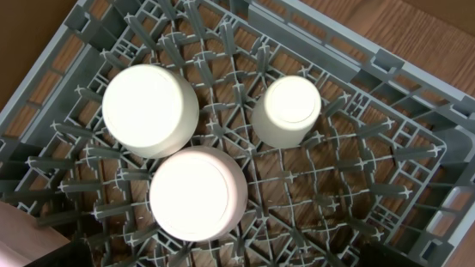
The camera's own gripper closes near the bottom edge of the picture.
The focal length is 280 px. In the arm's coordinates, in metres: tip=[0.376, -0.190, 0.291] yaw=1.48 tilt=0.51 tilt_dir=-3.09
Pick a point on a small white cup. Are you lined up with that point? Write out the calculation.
Small white cup: at (151, 109)
Spot straight below the gripper: (240, 199)
Offset right in the image ≈ -0.101 m
Offset up in the image ≈ 0.101 m
Image right, in the arm's axes = (cos(yaw), sin(yaw)) = (cos(1.48), sin(1.48)) = (0.091, 0.996)
Image up, in the arm's axes = (-sin(yaw), cos(yaw)) = (-0.996, 0.091)
Move = offset right · image right + offset up · image up = -0.101 · (0.091, 0.996) + 0.101 · (-0.996, 0.091) = (-0.110, -0.091) m
Target = tip + move = (0.376, -0.190) + (-0.110, -0.091) = (0.266, -0.281) m
Length of the move = √((-0.110)² + (-0.091)²) = 0.143 m
Lined up (within 0.02 m)? 0.143 ≥ 0.02, so no
